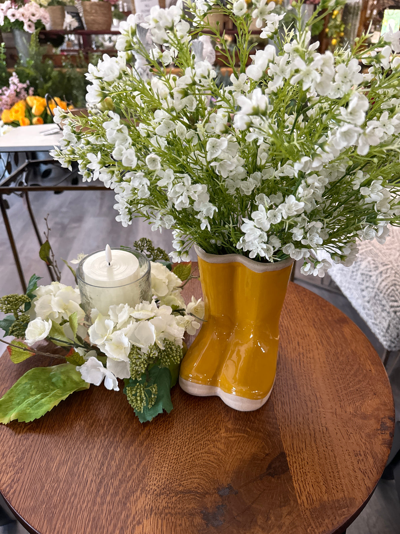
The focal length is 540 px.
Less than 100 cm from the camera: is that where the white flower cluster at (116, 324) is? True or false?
True

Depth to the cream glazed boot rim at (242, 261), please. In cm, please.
The depth of the cream glazed boot rim at (242, 261) is 64.3 cm.

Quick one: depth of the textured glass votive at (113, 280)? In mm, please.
The distance from the camera to the textured glass votive at (113, 280) is 700 mm.

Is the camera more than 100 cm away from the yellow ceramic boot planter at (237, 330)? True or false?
False

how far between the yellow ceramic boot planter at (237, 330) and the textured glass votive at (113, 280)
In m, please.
The distance of the yellow ceramic boot planter at (237, 330) from the textured glass votive at (113, 280) is about 0.173 m.

